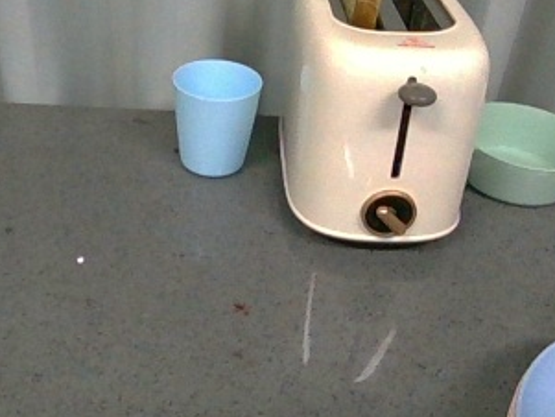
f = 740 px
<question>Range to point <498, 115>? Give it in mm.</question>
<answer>Roughly 739 millimetres</answer>
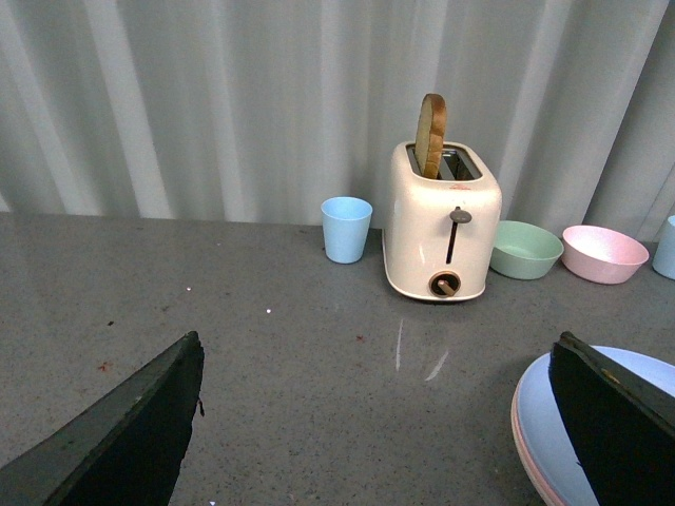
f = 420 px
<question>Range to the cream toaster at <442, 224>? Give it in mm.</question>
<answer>Roughly 503 millimetres</answer>
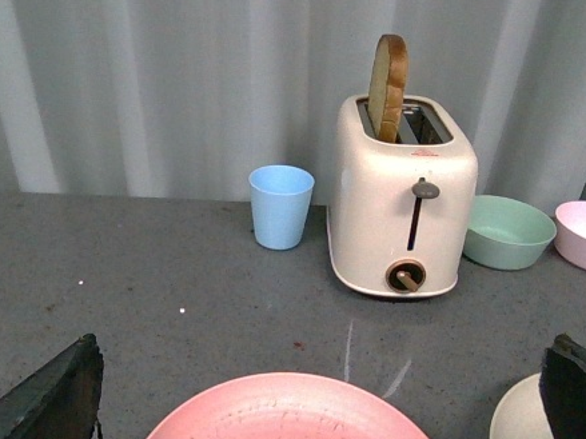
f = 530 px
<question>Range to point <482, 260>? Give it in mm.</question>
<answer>Roughly 651 millimetres</answer>
